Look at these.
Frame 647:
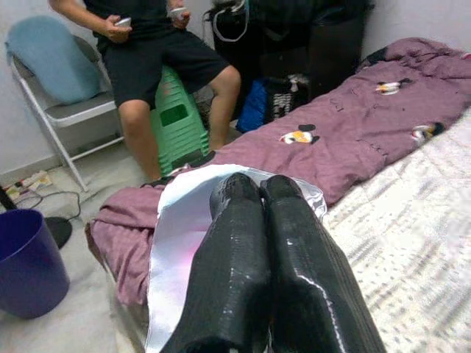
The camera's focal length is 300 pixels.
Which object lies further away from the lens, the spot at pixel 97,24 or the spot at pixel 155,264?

The spot at pixel 97,24 is deeper.

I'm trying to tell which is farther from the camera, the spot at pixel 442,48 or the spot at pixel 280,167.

I'd go with the spot at pixel 442,48.

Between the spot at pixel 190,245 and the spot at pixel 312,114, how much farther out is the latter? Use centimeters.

Looks like 88 cm.

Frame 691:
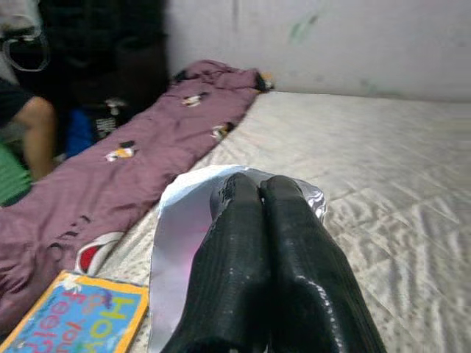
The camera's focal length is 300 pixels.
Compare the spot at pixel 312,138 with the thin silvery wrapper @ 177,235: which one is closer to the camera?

The thin silvery wrapper @ 177,235 is nearer.

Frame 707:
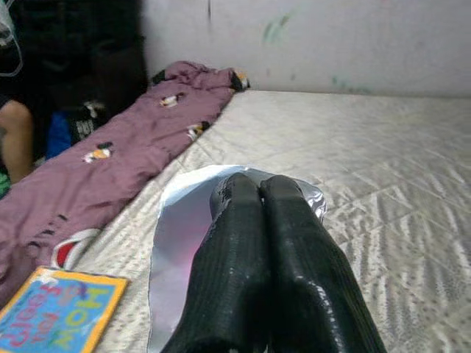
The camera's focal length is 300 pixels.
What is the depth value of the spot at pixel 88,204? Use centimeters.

Depth: 72 cm.

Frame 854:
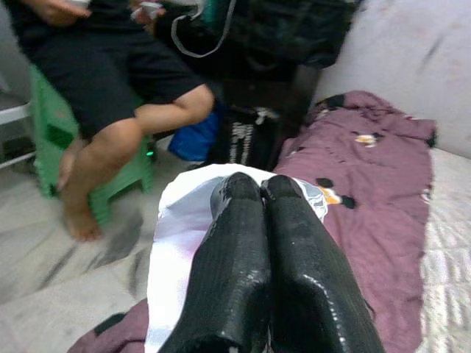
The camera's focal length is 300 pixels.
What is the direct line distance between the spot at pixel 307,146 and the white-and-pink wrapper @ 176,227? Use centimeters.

95 cm or so.

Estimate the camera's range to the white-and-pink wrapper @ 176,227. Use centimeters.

Roughly 11 cm from the viewpoint.

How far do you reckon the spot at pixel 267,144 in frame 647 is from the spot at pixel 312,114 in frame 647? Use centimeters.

The distance is about 22 cm.

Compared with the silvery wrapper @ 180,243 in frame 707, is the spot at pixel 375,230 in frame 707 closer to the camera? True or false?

False

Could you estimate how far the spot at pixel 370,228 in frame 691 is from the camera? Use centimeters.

The camera is 62 cm from the spot at pixel 370,228 in frame 691.

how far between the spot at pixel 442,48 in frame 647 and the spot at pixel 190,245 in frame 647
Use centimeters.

About 137 cm, straight-line.

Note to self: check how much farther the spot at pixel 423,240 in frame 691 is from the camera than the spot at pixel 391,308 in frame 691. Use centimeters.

Depth difference is 11 cm.

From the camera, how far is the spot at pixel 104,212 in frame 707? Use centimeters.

71 cm, roughly.

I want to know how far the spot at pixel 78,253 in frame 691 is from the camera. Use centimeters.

I'd estimate 59 cm.

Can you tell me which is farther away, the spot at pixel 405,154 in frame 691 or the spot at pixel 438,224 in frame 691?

Probably the spot at pixel 405,154 in frame 691.

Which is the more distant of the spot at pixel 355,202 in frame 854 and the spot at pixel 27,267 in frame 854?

The spot at pixel 27,267 in frame 854 is deeper.

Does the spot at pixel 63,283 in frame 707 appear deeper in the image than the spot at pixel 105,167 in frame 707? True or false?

False

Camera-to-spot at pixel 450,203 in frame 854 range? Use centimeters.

91 cm or so.

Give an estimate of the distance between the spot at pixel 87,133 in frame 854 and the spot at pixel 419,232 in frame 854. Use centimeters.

Roughly 89 cm.

